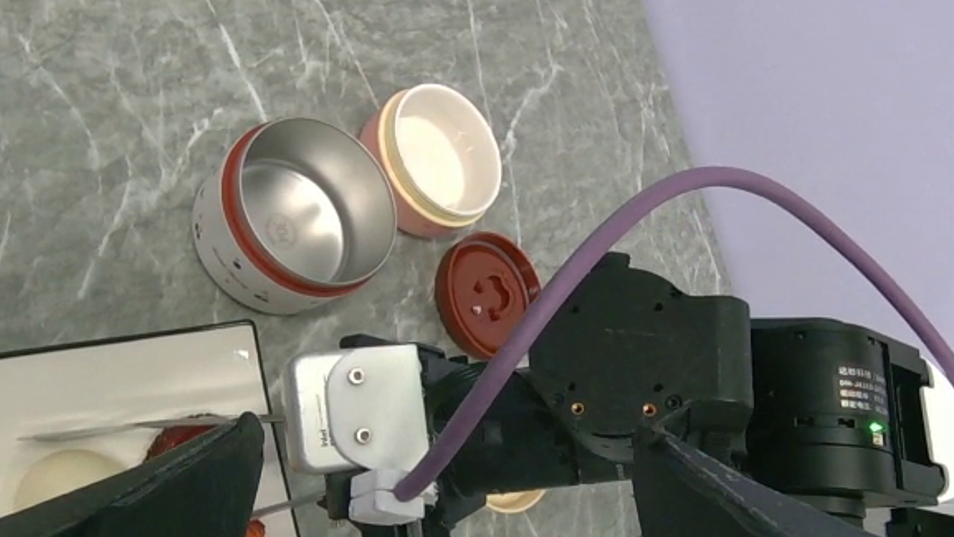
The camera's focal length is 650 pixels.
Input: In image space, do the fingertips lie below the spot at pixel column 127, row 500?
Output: No.
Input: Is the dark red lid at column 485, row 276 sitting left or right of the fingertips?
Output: Right.
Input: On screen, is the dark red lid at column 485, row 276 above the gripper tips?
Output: Yes.
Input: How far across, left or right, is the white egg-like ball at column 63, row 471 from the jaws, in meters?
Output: Left 0.214 meters.
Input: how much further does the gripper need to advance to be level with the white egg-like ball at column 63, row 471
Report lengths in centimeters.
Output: 8.8 centimeters.
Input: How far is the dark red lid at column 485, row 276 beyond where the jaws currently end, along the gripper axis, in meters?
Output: 0.347 meters.
